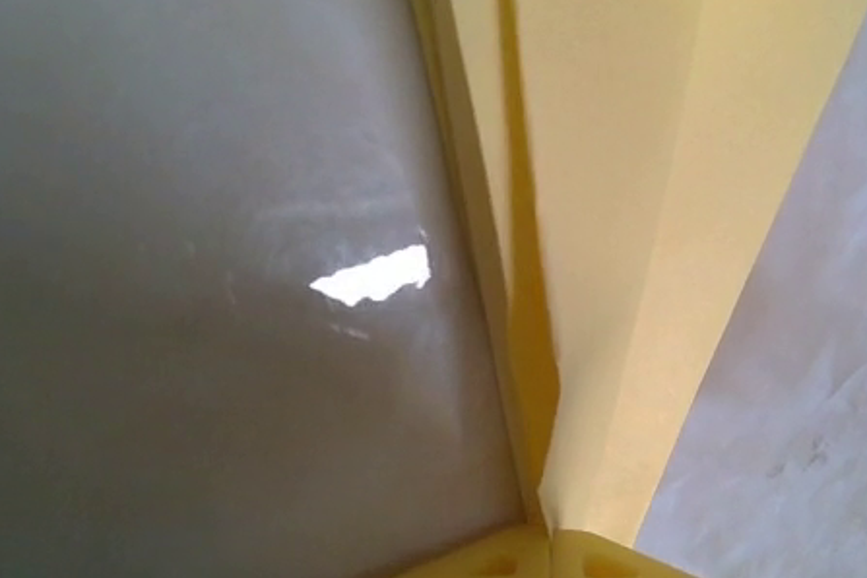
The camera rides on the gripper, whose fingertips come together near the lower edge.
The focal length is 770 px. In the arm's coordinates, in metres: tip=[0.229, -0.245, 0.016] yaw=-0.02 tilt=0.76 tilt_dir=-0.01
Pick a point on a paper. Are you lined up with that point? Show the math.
Paper: at (617, 206)
Going straight down, the gripper lands at: (530, 550)
Offset right in the image: about 0.009 m
Offset up in the image: about 0.044 m
Image right, in the arm's axes = (cos(yaw), sin(yaw)) = (cos(-0.02), sin(-0.02)) = (1.000, -0.020)
Image up, in the arm's axes = (-sin(yaw), cos(yaw)) = (0.020, 1.000)
Move = offset right * image right + offset up * image up = 0.009 * (1.000, -0.020) + 0.044 * (0.020, 1.000) = (0.010, 0.044) m
Goal = tip + move = (0.229, -0.245) + (0.010, 0.044) = (0.239, -0.201) m
Distance to move = sqrt(0.010^2 + 0.044^2) = 0.045 m
Lined up (within 0.02 m)? 0.045 >= 0.02, so no
